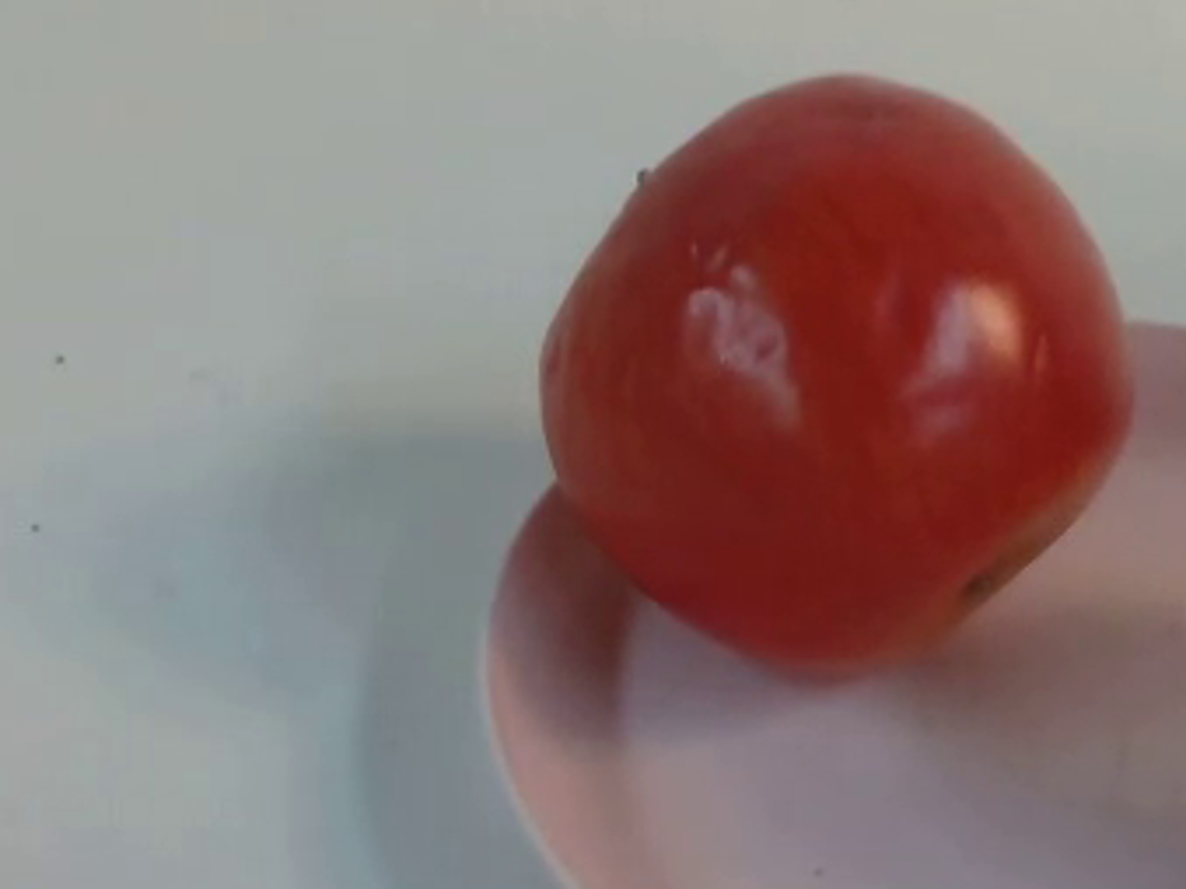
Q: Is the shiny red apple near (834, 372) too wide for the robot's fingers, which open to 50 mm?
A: Yes
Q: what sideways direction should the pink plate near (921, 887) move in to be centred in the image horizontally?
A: Left
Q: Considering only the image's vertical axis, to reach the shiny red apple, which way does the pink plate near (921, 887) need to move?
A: Up
